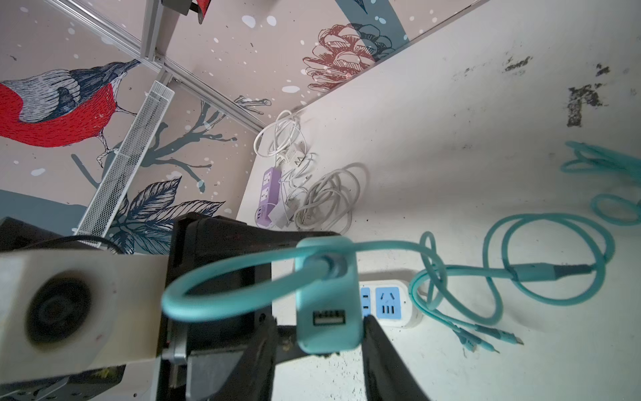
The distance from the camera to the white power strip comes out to 28.2 centimeters.
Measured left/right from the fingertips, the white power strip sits 8.6 centimeters right.
